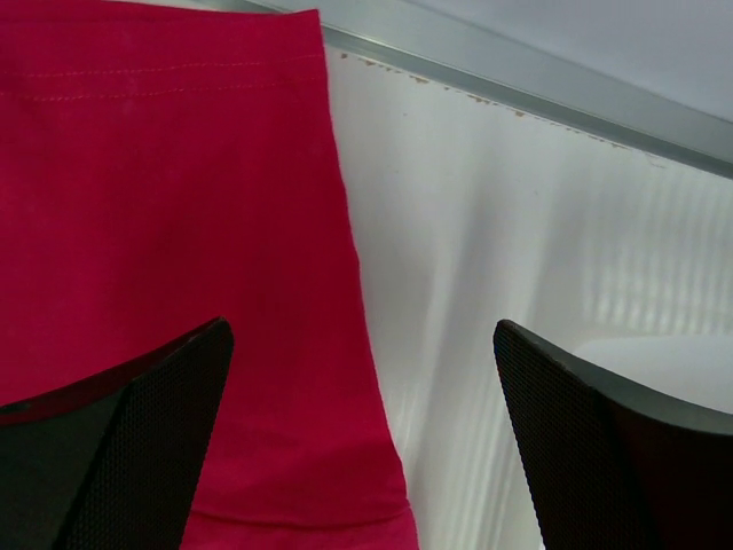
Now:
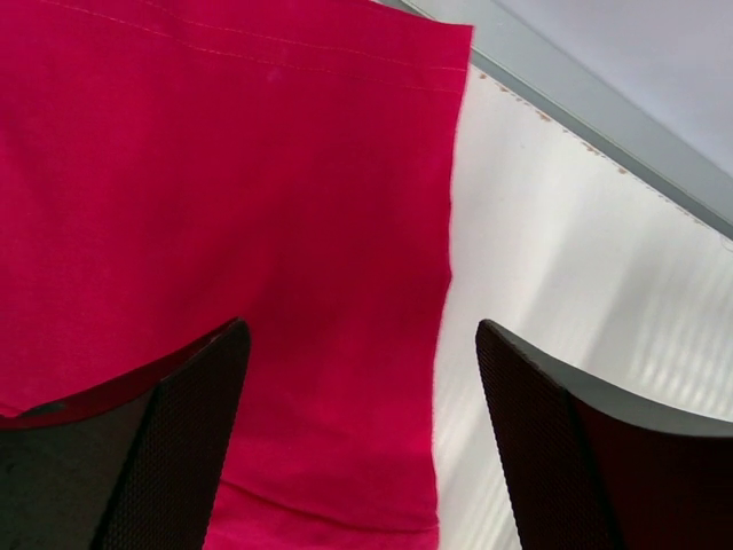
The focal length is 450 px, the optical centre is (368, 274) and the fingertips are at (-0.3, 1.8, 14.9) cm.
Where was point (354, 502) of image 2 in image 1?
[316, 503]
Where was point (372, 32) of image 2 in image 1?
[217, 41]
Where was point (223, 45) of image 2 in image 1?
[70, 90]
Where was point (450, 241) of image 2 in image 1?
[352, 226]
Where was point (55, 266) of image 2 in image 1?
out of view
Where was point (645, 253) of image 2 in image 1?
[567, 190]
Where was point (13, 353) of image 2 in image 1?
out of view
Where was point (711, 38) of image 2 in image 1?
out of view
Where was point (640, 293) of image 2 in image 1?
[573, 232]
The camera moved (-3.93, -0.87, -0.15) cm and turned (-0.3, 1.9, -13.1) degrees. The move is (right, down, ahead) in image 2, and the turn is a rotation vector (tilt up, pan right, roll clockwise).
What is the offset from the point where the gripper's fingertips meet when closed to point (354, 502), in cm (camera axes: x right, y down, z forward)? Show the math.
Match in image 1: (316, 503)
Lens distortion: small
Without the rotation = (316, 503) rotated by (0.3, -1.9, 13.1) degrees = (251, 482)
Shift in x = 251 − 354 = -103 px
Pixels from centre = 251 − 368 = -117 px
Depth = (focal length × move right − pixels from centre × move ahead) / shift = (450 × (-3.93) − (-117) × (-0.15)) / (-103) = (-1768.5 − 17.55) / (-103) = -1786.05 / (-103) = 17.3 cm
Right of the camera = (x − centre x) × depth / focal length = (354 − 368) × 17.3 / 450 = -0.5 cm
Down from the camera = (y − centre y) × depth / focal length = (502 − 274) × 17.3 / 450 = 8.8 cm
From the fingertips = (right, down, depth) − fingertips = (-0.5, 8.8, 17.3) − (-0.3, 1.8, 14.9) = (-0.2, 7.0, 2.4) cm
Would the fingertips close on that exact spot? no
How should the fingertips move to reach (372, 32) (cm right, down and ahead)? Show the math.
Match in image 1: (217, 41)
Lens distortion: small
Without the rotation = (217, 41) rotated by (0.3, -1.9, 13.1) degrees = (258, 5)
Shift in x = 258 − 372 = -114 px
Pixels from centre = 258 − 368 = -110 px
Depth = (focal length × move right − pixels from centre × move ahead) / shift = (450 × (-3.93) − (-110) × (-0.15)) / (-114) = (-1768.5 − 16.5) / (-114) = -1785 / (-114) = 15.7 cm
Right of the camera = (x − centre x) × depth / focal length = (372 − 368) × 15.7 / 450 = 0.1 cm
Down from the camera = (y − centre y) × depth / focal length = (32 − 274) × 15.7 / 450 = -8.4 cm
From the fingertips = (right, down, depth) − fingertips = (0.1, -8.4, 15.7) − (-0.3, 1.8, 14.9) = (0.4, -10.2, 0.8) cm
Would the fingertips close on that exact spot? no
